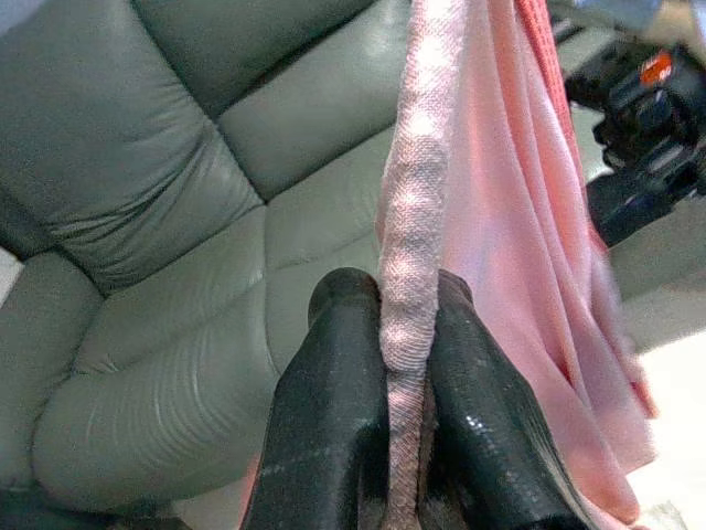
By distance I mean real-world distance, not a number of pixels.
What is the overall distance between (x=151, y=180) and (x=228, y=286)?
0.336 metres

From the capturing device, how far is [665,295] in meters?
0.910

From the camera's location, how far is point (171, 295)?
95.9 centimetres

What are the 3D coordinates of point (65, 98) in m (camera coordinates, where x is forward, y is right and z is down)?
(0.927, -0.608, -0.347)

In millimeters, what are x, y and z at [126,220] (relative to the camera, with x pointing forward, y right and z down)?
(1031, -534, -103)

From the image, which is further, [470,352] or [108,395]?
[108,395]

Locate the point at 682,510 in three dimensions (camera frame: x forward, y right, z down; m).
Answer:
(0.717, 0.526, 0.397)

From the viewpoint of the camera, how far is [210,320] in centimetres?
86.7

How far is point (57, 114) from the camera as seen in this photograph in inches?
36.78

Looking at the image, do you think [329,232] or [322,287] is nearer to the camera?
[322,287]

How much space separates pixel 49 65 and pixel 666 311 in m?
1.357

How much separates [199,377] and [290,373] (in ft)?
2.580

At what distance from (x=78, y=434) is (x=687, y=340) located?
116.9 centimetres

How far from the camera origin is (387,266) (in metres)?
0.067

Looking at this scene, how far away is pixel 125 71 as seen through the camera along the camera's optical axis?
0.940m

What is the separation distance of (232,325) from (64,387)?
1.341 feet

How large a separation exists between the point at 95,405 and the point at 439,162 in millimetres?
971

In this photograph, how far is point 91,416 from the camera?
83.4 centimetres

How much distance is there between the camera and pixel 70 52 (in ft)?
2.987

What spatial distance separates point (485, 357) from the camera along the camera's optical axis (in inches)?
2.47

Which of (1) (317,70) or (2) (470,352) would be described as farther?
(1) (317,70)
